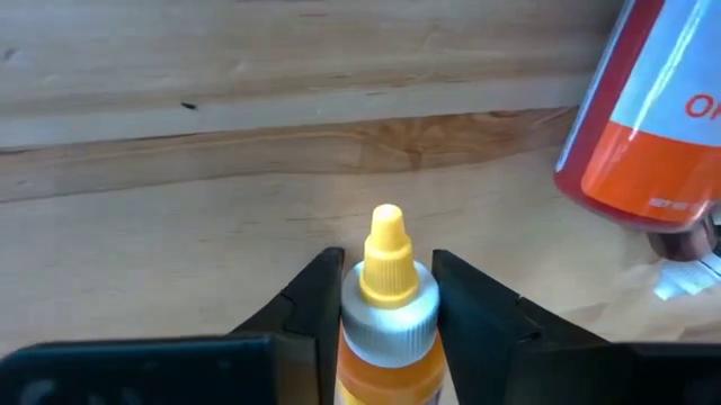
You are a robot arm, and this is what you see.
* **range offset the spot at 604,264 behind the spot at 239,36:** 70 mm
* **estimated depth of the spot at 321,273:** 85 mm
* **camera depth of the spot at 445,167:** 100 mm
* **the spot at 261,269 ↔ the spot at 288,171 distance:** 33 mm
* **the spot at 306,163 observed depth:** 90 mm
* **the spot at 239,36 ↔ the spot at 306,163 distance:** 31 mm
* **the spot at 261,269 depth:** 106 mm
